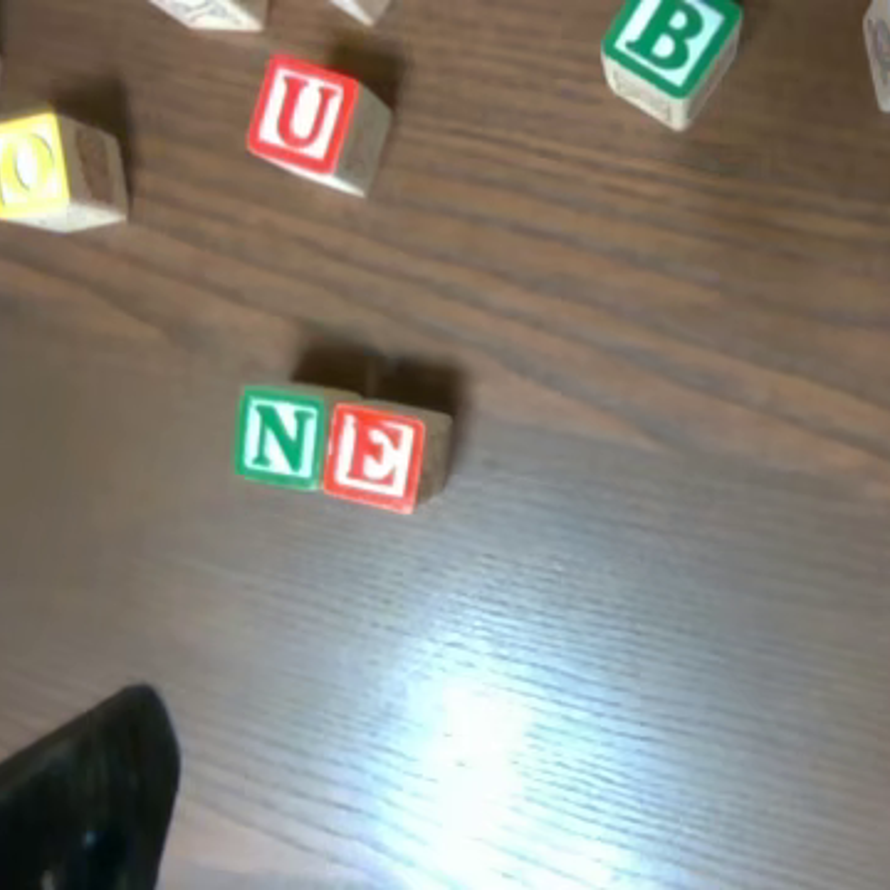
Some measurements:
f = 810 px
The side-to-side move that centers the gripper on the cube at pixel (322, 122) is 2.8 inches left.
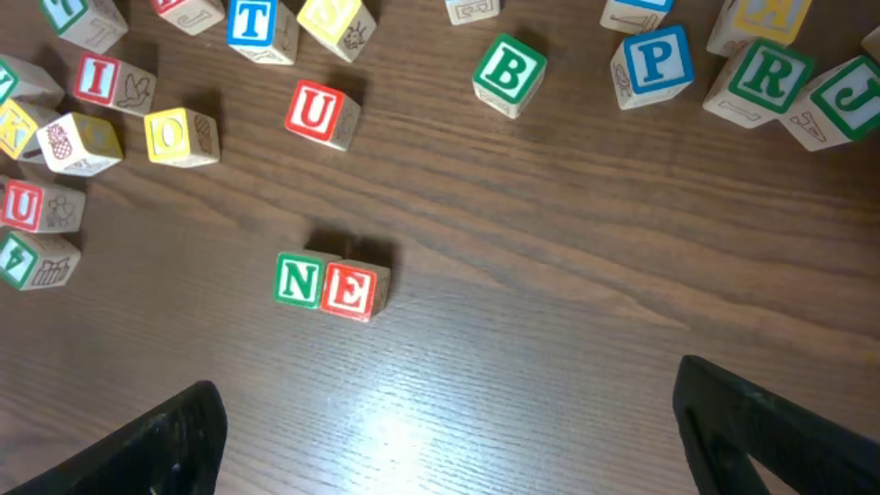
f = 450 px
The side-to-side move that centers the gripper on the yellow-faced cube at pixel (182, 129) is 6.2 inches left.
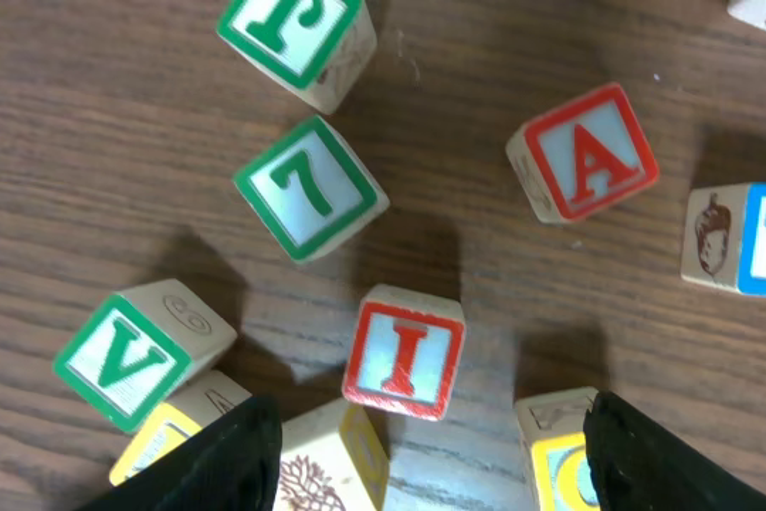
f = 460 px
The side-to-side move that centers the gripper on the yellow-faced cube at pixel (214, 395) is 2.6 inches left.
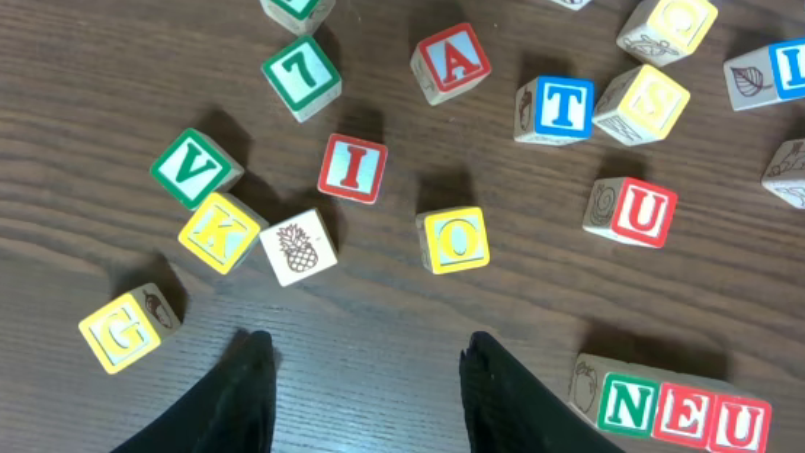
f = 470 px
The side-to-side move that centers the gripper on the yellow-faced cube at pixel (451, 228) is 1.7 inches right.
